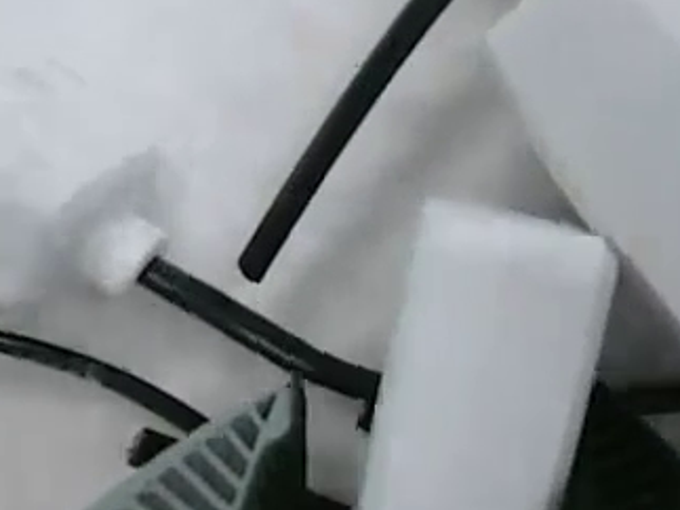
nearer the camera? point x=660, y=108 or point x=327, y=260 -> point x=660, y=108
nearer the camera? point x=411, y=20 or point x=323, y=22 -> point x=411, y=20
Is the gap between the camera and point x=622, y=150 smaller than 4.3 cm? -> no
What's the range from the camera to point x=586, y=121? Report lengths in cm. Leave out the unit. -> 10.0
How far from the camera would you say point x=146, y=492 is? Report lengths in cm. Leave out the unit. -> 10.4
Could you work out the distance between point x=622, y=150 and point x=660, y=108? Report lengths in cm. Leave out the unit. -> 0.6
